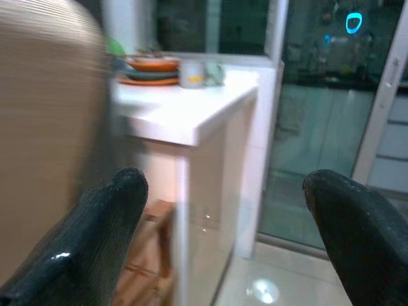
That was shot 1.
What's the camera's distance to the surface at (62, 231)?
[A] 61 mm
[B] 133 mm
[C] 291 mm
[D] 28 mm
[A]
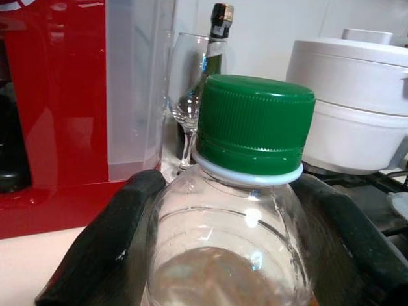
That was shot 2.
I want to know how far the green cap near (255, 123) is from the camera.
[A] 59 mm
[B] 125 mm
[A]
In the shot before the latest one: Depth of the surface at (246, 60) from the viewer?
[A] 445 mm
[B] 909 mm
[B]
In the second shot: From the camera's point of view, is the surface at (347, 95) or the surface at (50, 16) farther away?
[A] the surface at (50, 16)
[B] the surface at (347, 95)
[B]
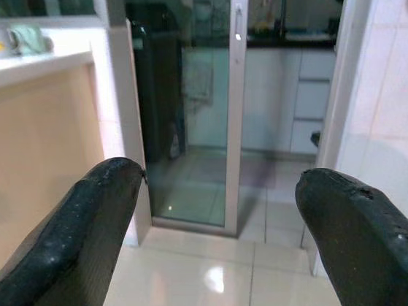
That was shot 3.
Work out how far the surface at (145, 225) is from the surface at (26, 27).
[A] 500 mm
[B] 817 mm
[B]
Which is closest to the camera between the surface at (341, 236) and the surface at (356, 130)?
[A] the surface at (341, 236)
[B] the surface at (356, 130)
[A]
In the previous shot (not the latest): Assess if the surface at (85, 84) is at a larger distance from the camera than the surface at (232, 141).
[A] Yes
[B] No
[A]
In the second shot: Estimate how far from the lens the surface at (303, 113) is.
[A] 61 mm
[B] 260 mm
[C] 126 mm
[A]
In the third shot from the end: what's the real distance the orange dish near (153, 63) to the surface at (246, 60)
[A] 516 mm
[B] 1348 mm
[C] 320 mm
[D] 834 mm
[C]
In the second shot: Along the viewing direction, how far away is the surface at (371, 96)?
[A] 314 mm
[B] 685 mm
[A]
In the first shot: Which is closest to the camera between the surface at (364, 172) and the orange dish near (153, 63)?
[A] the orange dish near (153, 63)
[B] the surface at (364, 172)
[A]
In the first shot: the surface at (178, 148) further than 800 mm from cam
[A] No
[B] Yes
[A]
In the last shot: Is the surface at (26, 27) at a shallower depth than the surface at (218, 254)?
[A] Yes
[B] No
[A]
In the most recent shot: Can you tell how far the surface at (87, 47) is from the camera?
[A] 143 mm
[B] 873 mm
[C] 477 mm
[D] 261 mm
[B]
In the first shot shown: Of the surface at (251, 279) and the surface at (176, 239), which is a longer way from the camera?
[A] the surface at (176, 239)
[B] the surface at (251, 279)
[B]
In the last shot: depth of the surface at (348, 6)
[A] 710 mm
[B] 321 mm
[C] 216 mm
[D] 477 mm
[A]
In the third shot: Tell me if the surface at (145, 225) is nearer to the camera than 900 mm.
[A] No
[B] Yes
[A]
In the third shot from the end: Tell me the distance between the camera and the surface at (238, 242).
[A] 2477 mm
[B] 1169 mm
[B]
